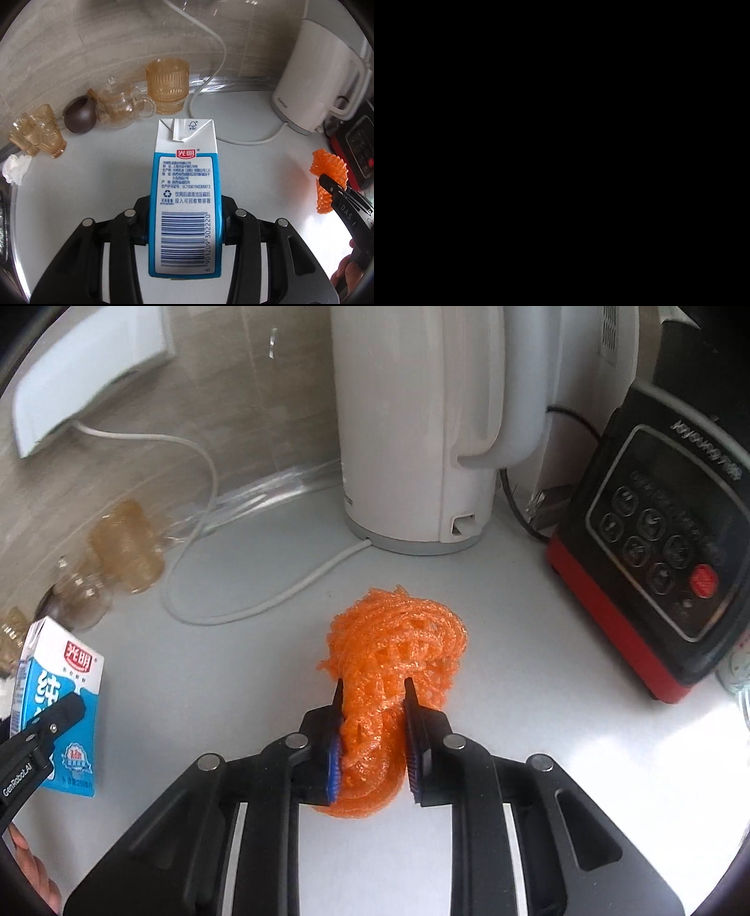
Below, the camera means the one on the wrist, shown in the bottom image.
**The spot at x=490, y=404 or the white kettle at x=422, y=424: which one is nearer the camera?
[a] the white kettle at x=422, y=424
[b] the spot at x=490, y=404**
b

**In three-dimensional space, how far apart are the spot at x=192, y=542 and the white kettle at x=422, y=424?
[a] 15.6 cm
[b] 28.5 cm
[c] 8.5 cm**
b

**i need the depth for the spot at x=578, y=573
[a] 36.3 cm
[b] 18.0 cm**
b

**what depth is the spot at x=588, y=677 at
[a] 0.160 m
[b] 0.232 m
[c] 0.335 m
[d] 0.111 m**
a

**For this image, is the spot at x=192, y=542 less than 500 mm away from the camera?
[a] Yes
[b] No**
a

